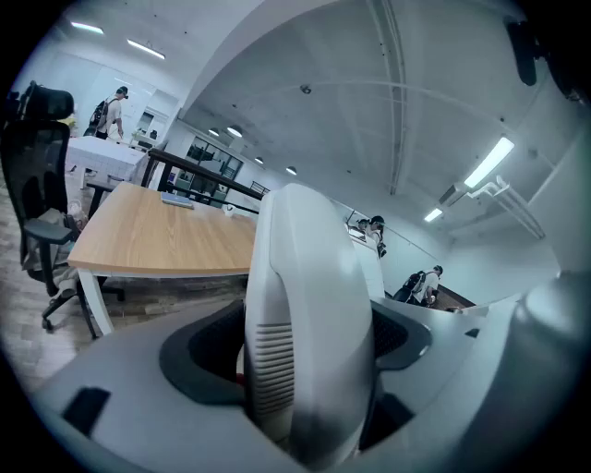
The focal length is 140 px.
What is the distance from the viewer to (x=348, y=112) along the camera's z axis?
7.781 feet

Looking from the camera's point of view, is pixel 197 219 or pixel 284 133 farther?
pixel 284 133

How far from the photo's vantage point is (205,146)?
16.382 ft

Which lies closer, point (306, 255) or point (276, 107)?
point (306, 255)

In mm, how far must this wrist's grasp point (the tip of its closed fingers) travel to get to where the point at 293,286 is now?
54

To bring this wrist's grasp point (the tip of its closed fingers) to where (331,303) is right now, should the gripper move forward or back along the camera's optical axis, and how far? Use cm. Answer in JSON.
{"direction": "back", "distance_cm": 4.9}

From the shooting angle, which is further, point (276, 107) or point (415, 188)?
point (415, 188)

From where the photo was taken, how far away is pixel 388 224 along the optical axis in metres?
4.717

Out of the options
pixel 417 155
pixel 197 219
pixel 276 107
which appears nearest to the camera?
pixel 197 219

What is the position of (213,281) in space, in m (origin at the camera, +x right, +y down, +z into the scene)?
(-0.846, 0.500, 1.265)

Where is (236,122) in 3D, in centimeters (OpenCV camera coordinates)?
(-224.2, -417.2, 421.1)

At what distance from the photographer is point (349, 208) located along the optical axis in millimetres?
5294

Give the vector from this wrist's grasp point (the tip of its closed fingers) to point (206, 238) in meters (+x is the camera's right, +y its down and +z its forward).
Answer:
(-0.469, -0.022, 0.533)

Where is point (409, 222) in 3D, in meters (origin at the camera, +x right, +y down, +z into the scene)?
(4.200, -0.389, 4.328)

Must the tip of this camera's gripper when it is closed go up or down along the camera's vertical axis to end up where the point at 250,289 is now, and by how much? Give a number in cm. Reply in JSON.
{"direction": "up", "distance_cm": 2.0}

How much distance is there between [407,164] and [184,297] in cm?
463.1

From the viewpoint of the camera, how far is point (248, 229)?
1111mm

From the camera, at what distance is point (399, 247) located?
14.807 feet

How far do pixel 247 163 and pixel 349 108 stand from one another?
5550mm

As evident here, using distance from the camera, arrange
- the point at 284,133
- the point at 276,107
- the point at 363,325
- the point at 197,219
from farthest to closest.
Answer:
the point at 284,133 > the point at 276,107 > the point at 197,219 > the point at 363,325

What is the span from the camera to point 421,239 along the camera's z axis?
412.0 cm

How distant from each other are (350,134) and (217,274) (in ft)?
13.514

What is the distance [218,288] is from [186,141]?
21.454 ft

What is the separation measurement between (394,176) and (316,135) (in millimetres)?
2703

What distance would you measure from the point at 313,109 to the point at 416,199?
4322 millimetres

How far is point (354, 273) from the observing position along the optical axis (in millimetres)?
74

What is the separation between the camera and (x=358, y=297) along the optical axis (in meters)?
0.068
